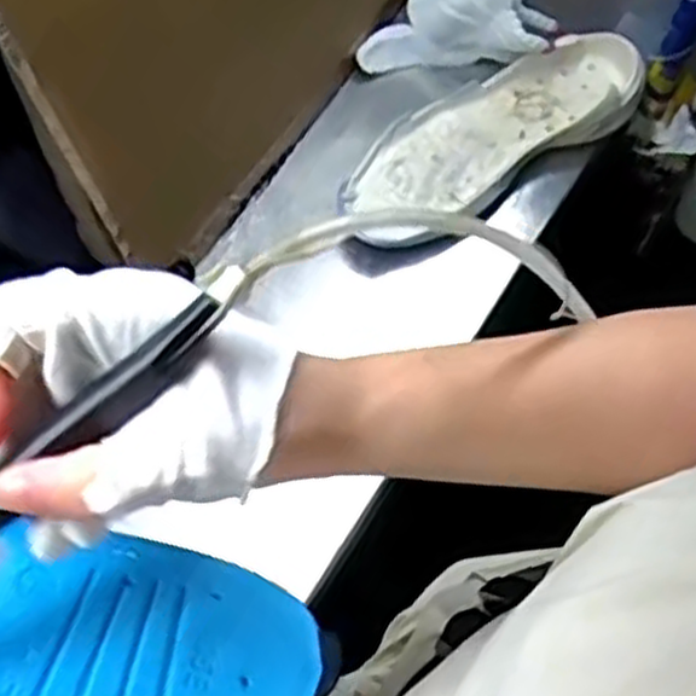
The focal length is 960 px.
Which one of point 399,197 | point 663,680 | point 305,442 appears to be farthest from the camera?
point 399,197

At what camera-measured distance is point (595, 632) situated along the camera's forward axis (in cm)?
26.7

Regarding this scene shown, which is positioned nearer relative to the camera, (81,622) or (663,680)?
(663,680)

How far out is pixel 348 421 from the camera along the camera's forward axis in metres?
0.31

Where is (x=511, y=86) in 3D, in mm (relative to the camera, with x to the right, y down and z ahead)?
(140, -222, 817)

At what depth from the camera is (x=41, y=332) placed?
0.941 feet

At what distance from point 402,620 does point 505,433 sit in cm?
20.0

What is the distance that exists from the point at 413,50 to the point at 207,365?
24.22 inches

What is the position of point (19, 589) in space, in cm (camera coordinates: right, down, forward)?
(-11.5, 8.5, 34.3)

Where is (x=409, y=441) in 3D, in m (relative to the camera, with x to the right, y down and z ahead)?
(0.021, 0.032, 0.322)

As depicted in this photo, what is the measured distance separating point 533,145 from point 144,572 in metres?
0.54

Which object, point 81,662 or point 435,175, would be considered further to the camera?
point 435,175

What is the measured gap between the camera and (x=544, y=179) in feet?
2.63

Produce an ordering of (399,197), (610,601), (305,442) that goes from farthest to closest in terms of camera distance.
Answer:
1. (399,197)
2. (305,442)
3. (610,601)

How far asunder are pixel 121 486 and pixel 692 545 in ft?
0.54

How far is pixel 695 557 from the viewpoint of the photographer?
0.865 feet

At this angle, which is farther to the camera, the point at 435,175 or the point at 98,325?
the point at 435,175

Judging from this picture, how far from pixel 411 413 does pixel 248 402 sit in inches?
2.26

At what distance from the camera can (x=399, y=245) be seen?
0.76 m

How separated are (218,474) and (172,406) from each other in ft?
0.08

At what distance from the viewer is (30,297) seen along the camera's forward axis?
29.1cm

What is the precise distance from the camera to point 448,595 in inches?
17.76

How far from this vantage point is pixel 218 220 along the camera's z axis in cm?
77.5
